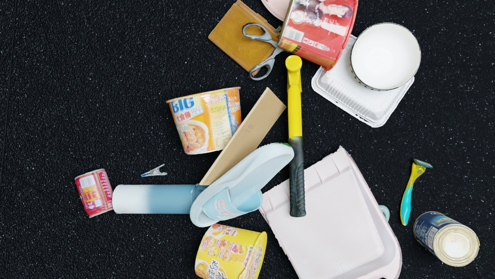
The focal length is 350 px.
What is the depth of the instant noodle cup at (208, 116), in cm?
71.3
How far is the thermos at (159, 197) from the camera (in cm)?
76.4
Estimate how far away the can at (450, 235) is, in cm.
65.7
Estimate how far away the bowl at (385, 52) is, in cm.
63.8
